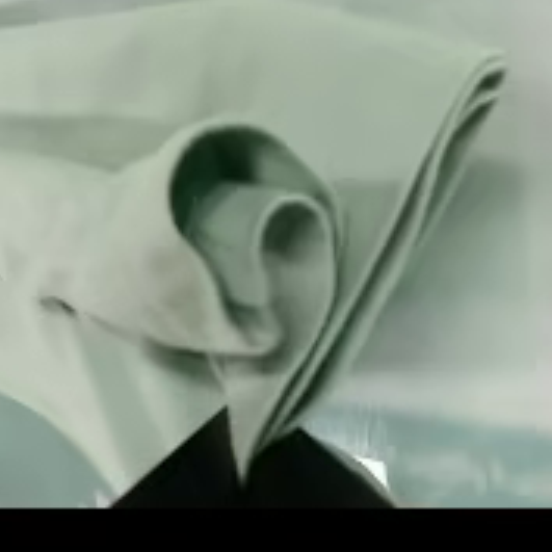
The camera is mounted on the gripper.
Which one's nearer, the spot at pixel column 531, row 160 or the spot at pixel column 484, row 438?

the spot at pixel column 531, row 160

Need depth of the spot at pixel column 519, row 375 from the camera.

20.2cm

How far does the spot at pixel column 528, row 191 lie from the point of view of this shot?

18.2cm

